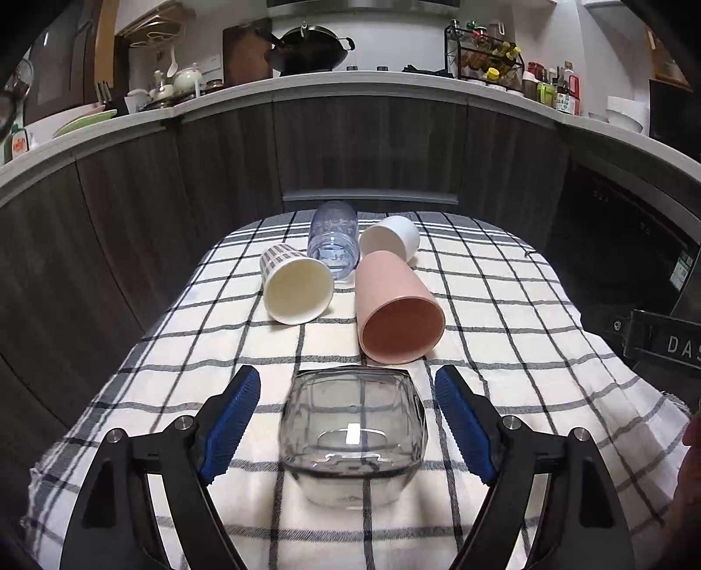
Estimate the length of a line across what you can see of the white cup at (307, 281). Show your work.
Real size ≈ 7.2 cm
Edge pixels: (263, 286), (333, 279)
Size in the image = √((333 − 263)² + (286 − 279)²) = 70 px
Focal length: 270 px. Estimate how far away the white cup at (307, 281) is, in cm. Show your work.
Distance from the camera = focal length × real size ÷ size in the image = 270 × 7.2 ÷ 70 = 27.8 cm
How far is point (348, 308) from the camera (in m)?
0.302
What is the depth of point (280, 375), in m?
0.229
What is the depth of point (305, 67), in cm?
73.7
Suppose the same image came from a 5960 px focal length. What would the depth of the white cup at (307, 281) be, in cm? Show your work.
Distance from the camera = focal length × real size ÷ size in the image = 5960 × 7.2 ÷ 70 = 613.0 cm
